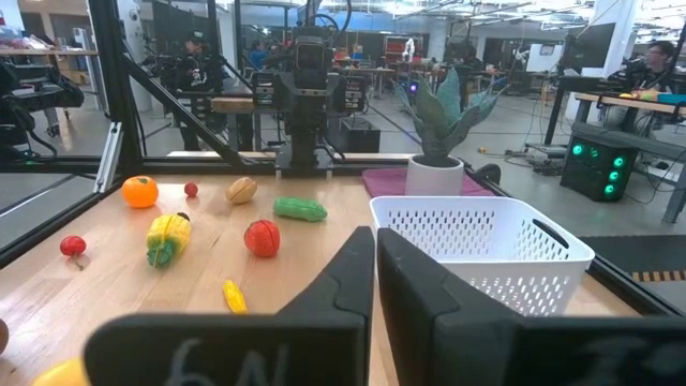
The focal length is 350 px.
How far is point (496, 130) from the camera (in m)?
4.46
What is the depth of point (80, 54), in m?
3.66
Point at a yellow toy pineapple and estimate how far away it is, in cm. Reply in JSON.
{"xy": [167, 239], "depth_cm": 42.5}
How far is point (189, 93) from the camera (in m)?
2.05
